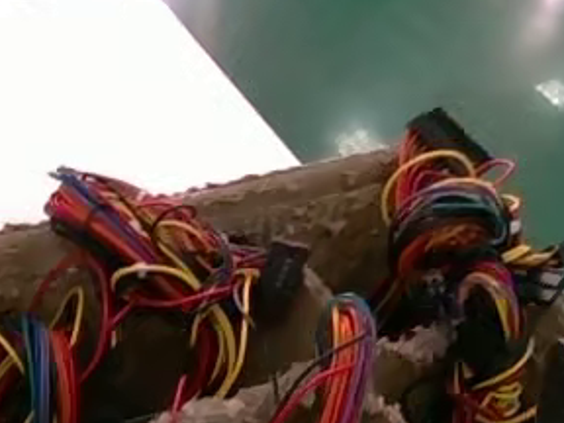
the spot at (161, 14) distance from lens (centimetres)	100.9
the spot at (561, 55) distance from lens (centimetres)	240.0
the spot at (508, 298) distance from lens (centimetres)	33.6
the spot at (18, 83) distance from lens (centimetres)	88.6
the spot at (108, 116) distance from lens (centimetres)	85.4
